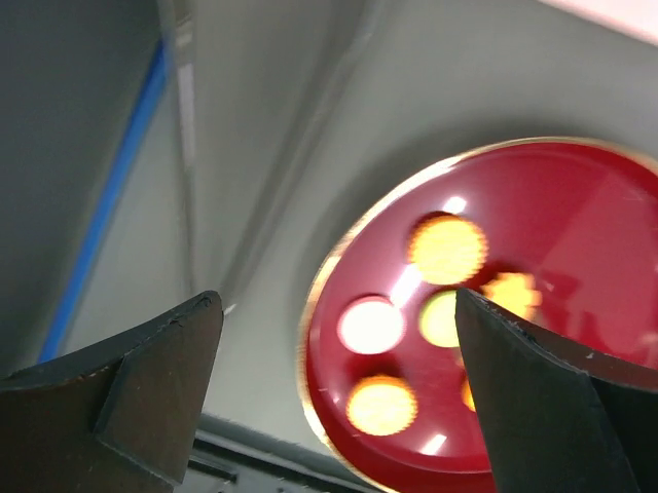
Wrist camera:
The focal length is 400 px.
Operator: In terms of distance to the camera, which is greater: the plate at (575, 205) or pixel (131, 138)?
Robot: plate at (575, 205)
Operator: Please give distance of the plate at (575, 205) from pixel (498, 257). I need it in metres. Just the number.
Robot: 0.061
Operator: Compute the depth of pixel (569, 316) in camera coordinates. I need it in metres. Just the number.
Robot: 0.300
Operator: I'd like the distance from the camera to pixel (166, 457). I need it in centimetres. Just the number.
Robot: 10.3
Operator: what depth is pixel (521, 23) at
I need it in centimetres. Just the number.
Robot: 23.0
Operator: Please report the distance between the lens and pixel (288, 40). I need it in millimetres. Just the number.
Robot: 226
